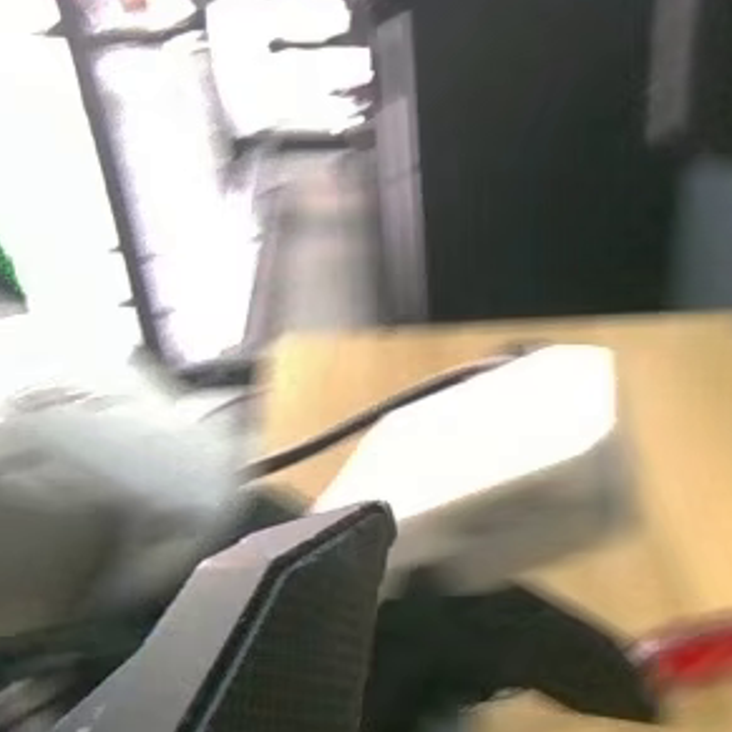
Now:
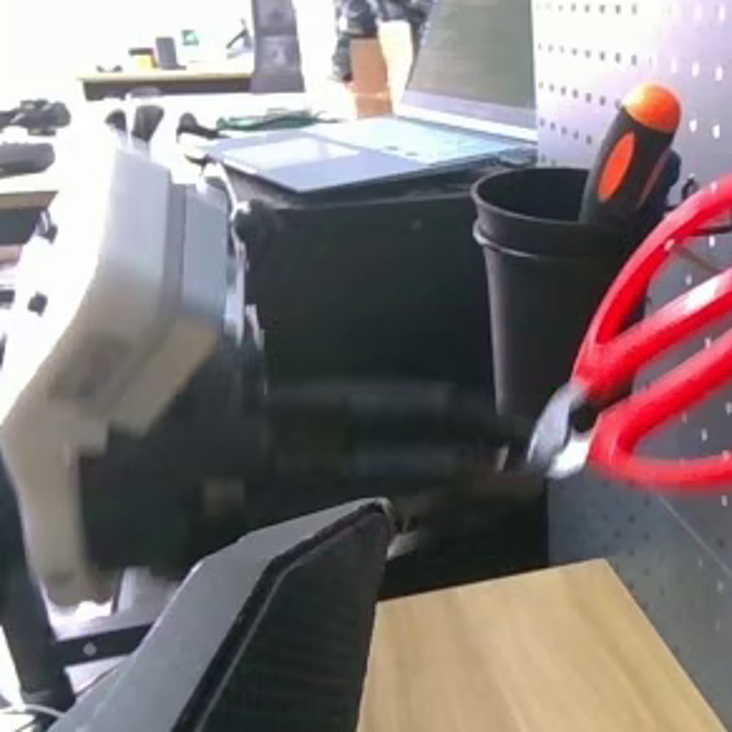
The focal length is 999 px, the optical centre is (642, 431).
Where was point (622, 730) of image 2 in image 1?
out of view
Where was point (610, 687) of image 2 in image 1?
out of view
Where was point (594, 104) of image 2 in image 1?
out of view
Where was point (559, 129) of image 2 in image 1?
out of view
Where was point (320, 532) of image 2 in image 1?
on the gripper
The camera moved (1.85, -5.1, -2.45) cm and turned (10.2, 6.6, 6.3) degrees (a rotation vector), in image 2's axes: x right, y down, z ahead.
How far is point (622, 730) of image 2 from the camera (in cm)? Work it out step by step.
Same point in image 1: out of view, so can't triangulate
Depth by eye ≈ 53.0 cm
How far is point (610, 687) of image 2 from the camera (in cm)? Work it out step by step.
Same point in image 1: out of view, so can't triangulate
Depth by eye ≈ 56.3 cm
